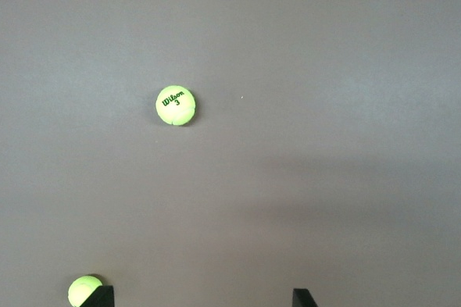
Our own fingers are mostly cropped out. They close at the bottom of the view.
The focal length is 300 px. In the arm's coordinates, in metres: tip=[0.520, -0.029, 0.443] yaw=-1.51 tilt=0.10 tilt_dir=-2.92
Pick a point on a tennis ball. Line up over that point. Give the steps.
Tennis ball: at (176, 105)
Spot straight below the gripper: (213, 180)
Gap right in the image ≈ -0.060 m
Gap up in the image ≈ 0.139 m
Image right, in the arm's axes = (cos(yaw), sin(yaw)) = (cos(-1.51), sin(-1.51)) = (0.061, -0.998)
Image up, in the arm's axes = (-sin(yaw), cos(yaw)) = (0.998, 0.061)
Move = gap right * image right + gap up * image up = -0.060 * (0.061, -0.998) + 0.139 * (0.998, 0.061) = (0.135, 0.068) m
New position = tip + move = (0.520, -0.029) + (0.135, 0.068) = (0.655, 0.039) m
Length of the move = sqrt(0.135^2 + 0.068^2) = 0.151 m
Lined up already (within 0.02 m)? 0.151 >= 0.02, so no
